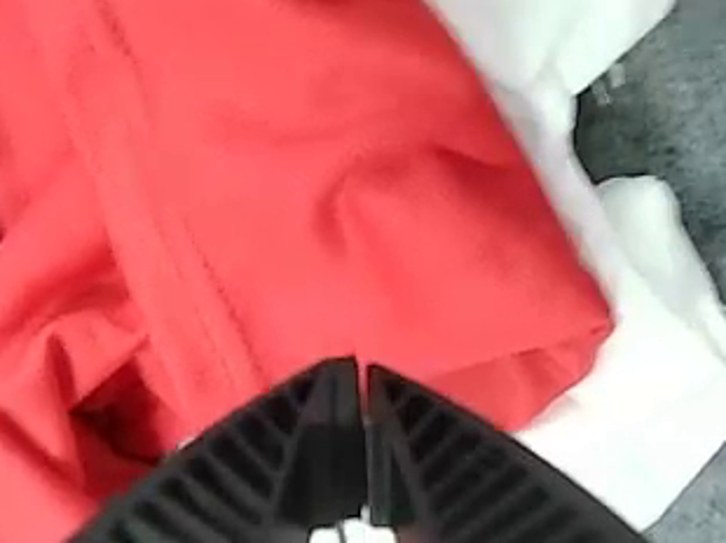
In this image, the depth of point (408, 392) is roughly 0.127 m.
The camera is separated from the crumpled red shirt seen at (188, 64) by 0.186 m.
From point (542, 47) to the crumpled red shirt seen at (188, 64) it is 0.072 m.
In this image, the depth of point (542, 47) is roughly 0.212 m.
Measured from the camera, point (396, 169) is 0.190 m away.
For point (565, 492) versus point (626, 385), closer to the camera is point (565, 492).
